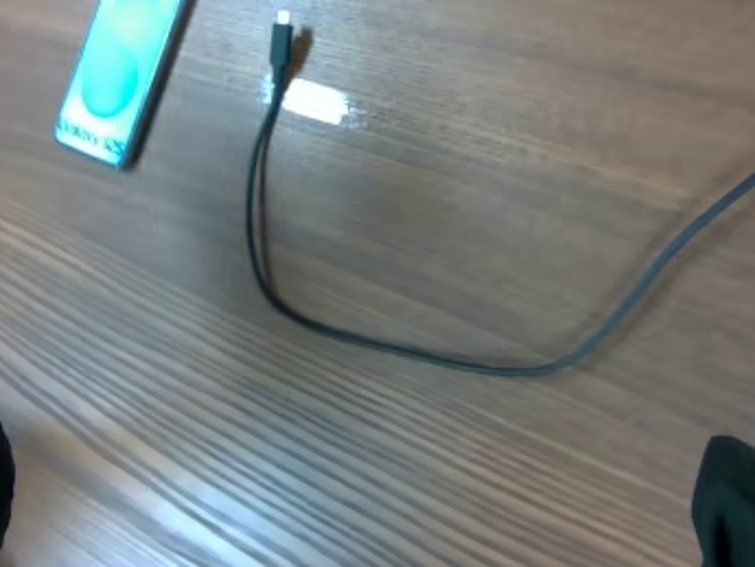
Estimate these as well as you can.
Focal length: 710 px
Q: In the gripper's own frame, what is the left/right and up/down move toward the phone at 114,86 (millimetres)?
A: 155 to the left / 46 down
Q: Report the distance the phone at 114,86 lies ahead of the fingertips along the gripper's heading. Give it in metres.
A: 0.372
